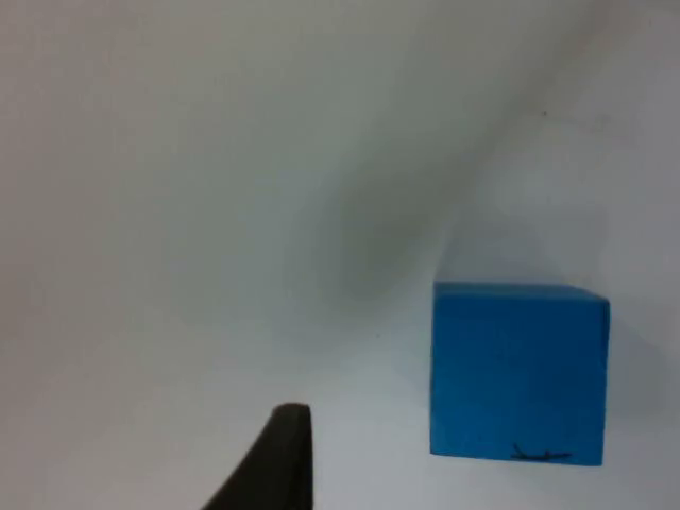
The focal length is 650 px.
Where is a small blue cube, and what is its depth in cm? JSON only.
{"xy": [521, 350], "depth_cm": 18.9}
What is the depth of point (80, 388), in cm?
25.5
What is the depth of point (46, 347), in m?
0.26
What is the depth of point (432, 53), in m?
0.23
